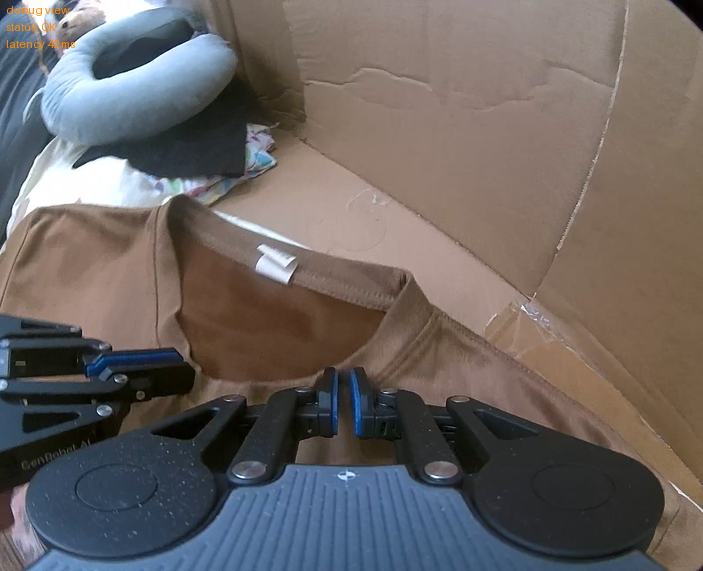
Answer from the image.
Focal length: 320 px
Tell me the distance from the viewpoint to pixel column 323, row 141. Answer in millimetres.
334 millimeters.
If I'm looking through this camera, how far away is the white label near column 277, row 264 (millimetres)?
200 millimeters.
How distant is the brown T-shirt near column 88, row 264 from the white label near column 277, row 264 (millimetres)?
172 millimeters.
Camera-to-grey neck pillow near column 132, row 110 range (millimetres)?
241 millimeters.
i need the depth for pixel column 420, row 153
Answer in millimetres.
233 millimeters.
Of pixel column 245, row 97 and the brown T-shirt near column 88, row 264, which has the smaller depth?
The brown T-shirt near column 88, row 264.
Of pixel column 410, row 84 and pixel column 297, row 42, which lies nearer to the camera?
Pixel column 410, row 84.
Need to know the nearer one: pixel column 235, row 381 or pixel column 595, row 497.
Pixel column 595, row 497.
